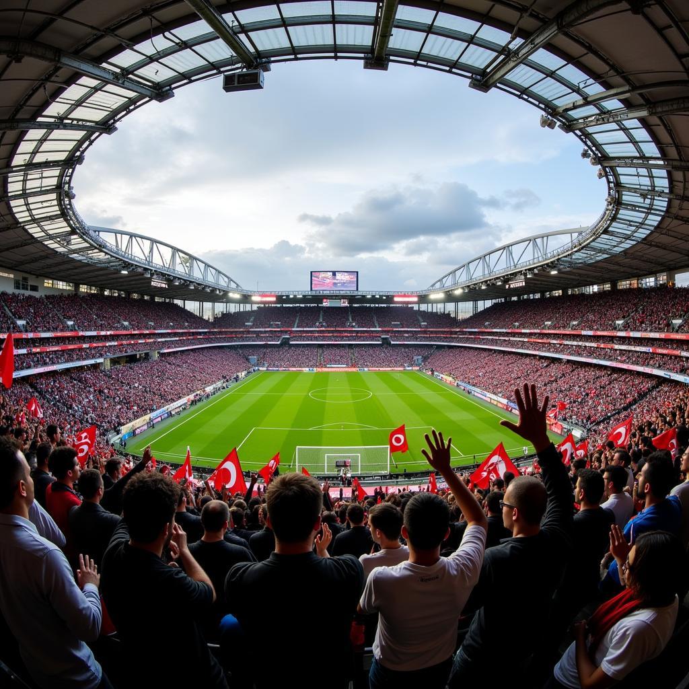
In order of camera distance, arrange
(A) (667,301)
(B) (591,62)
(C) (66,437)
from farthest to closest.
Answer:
(A) (667,301) > (C) (66,437) > (B) (591,62)

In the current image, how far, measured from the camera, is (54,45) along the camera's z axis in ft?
33.1

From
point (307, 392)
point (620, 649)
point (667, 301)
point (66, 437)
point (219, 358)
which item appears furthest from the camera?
point (219, 358)

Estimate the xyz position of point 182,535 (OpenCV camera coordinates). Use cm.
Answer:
(-108, 127, 257)

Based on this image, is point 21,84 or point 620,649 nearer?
point 620,649

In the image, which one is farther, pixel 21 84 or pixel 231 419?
pixel 231 419

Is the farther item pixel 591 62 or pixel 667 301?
pixel 667 301

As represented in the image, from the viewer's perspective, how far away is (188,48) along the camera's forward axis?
10.9 meters

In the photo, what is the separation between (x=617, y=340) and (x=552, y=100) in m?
32.3

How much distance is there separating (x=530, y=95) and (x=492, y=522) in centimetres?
1454

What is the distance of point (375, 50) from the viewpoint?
993 centimetres

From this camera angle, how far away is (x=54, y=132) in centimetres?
1500

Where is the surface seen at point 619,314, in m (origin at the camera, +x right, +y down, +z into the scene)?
(27.78, -3.03, 39.19)

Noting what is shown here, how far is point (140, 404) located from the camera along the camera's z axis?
113ft

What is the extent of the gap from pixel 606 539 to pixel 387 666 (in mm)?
2601

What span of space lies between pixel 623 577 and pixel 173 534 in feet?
10.3

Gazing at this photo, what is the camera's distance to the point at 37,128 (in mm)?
12977

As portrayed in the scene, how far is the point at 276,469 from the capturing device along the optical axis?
58.0ft

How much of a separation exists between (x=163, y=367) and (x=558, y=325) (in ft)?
161

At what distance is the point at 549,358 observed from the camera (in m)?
47.8

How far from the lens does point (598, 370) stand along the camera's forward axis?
127 ft

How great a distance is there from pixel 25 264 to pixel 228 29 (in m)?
33.7

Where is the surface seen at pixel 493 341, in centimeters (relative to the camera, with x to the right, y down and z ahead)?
(2355, -48, 6125)
